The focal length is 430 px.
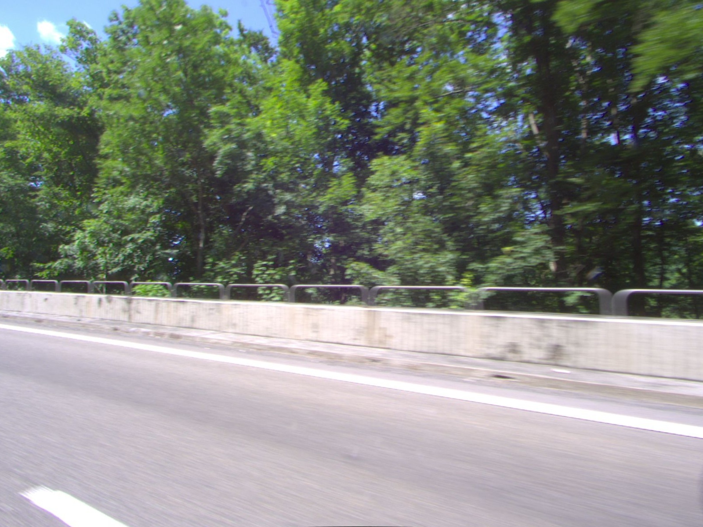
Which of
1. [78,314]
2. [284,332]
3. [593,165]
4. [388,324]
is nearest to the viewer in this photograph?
[388,324]

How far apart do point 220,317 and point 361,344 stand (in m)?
3.93

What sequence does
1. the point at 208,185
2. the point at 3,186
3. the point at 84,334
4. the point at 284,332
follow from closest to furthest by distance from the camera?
the point at 284,332
the point at 84,334
the point at 208,185
the point at 3,186

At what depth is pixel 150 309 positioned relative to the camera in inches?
460

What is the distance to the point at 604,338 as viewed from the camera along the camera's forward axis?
5.88 meters

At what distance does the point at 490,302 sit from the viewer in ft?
41.2

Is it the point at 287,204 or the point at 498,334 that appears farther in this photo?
the point at 287,204

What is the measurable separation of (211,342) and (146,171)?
1260 centimetres

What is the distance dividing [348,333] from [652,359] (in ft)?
15.7

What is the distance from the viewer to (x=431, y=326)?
23.9 feet

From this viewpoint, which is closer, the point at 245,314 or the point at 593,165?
the point at 245,314

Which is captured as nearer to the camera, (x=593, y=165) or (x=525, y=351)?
(x=525, y=351)

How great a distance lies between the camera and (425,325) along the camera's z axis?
24.0ft

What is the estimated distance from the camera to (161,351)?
27.4 feet

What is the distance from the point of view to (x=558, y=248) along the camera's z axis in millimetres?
15022

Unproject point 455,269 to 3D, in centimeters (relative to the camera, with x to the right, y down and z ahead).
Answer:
(319, 17, 1308)

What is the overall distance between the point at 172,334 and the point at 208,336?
3.85ft

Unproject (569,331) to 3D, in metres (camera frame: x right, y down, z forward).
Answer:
(3.12, 0.94, 6.11)

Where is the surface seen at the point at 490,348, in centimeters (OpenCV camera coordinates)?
(217, 129, 671)

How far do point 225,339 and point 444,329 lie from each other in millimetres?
4667

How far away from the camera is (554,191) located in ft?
44.8

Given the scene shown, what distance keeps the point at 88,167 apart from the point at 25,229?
4923 mm

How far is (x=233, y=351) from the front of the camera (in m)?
8.32
